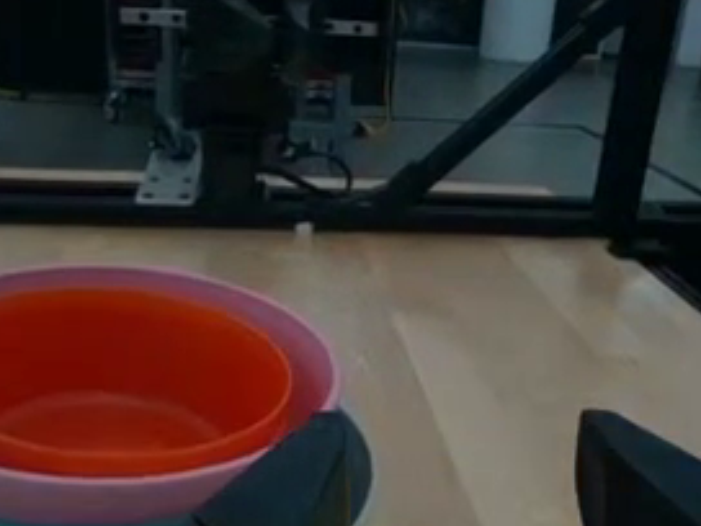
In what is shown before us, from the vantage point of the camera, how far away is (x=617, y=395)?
1.679 feet

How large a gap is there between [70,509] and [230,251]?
49.5 centimetres

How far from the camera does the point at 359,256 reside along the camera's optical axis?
0.726m

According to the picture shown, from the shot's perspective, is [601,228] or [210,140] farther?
[601,228]

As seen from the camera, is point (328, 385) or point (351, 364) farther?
point (351, 364)

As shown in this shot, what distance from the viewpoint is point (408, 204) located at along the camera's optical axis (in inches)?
31.79

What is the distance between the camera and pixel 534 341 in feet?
1.903

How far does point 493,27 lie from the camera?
19.272 ft

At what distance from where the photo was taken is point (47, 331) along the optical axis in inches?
12.77

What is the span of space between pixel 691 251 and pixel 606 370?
1.153 ft

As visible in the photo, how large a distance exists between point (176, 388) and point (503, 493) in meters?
0.176

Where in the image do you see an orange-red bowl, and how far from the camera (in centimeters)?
(104, 380), 33.8 centimeters

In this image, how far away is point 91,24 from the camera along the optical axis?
461.0 centimetres

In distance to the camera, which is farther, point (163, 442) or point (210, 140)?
point (210, 140)

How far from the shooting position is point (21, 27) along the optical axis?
14.845 ft

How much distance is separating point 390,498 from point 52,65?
4687mm

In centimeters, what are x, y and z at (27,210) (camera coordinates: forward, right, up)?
(74.6, -28.1, 4.5)

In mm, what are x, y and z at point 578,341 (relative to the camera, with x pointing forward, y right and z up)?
(584, 163, -56)
